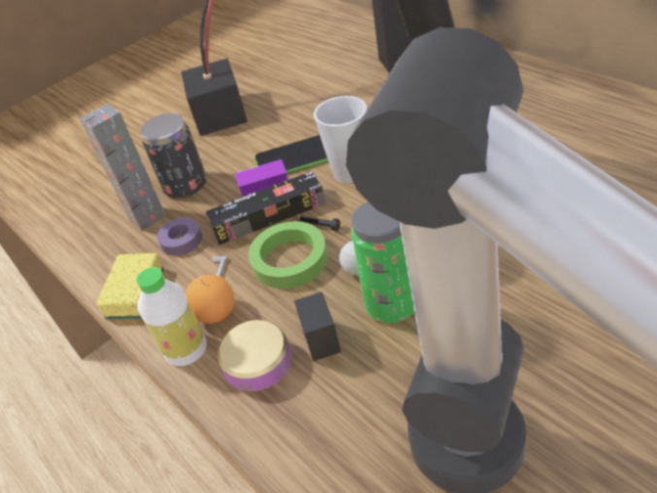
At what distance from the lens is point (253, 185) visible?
3.234 ft

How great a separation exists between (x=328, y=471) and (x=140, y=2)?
48.03 inches

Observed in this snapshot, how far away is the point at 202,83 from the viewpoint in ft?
3.785

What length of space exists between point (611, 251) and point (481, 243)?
0.400 ft

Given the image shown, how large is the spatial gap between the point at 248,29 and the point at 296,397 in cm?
99.1

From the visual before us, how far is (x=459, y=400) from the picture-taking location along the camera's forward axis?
1.768 feet

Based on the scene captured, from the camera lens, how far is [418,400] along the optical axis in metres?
0.564

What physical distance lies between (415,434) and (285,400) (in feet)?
0.542

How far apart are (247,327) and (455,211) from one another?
44.8cm

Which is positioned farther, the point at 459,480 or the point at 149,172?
the point at 149,172

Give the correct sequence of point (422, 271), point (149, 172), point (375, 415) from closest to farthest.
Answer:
1. point (422, 271)
2. point (375, 415)
3. point (149, 172)

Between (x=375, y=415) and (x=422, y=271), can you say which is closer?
(x=422, y=271)

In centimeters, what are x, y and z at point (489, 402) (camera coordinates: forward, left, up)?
(54.5, -13.3, -12.9)

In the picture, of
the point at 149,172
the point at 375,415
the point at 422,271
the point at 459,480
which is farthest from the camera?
the point at 149,172

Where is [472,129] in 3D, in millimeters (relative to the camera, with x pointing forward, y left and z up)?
(361, -79, 64)

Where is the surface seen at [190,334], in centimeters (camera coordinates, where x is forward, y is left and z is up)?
(78.4, 16.7, -10.6)

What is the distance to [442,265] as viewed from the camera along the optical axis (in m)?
0.455

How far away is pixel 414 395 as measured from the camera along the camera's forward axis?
561 millimetres

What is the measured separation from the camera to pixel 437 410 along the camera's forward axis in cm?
56.3

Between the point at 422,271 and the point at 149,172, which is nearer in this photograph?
the point at 422,271

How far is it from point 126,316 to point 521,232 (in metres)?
0.650

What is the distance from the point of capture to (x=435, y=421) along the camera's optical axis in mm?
577

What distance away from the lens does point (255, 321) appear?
0.795 m
